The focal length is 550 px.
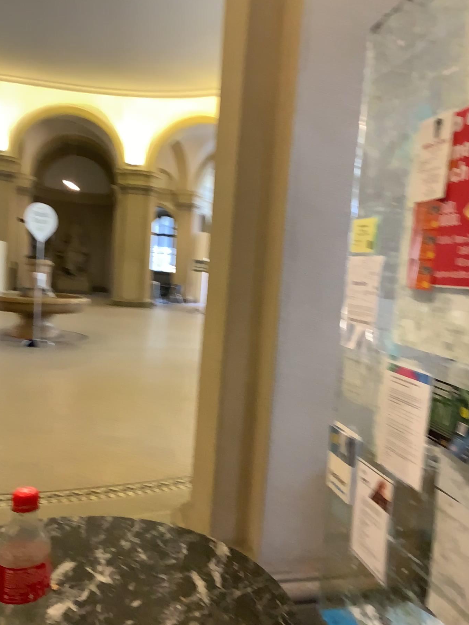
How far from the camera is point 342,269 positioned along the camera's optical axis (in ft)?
7.98

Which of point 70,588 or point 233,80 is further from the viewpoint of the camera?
point 233,80

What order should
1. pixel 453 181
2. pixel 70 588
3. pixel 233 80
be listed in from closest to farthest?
pixel 70 588 → pixel 453 181 → pixel 233 80

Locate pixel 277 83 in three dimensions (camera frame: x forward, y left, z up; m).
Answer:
(2.46, -0.19, 1.03)

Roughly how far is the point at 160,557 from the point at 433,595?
777mm

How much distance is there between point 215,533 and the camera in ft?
8.70

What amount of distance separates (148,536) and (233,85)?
215 cm

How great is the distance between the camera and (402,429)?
4.82 feet

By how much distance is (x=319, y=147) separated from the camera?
2.36 metres

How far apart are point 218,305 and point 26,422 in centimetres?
301

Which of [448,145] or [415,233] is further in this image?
[415,233]

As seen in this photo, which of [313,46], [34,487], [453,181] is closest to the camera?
[453,181]

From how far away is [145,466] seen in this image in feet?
13.9

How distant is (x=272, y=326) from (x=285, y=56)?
119 centimetres

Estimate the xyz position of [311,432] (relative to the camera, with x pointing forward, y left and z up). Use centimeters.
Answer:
(246, -34, -54)

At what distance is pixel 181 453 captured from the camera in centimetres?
450

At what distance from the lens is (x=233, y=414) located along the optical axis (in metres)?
2.58

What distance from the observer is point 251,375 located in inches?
101

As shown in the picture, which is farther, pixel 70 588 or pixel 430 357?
pixel 430 357

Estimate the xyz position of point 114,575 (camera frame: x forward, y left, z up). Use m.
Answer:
(0.86, 0.19, -0.41)

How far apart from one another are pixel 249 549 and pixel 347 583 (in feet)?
1.51

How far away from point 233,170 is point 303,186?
0.36 meters

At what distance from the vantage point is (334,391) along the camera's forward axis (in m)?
2.45
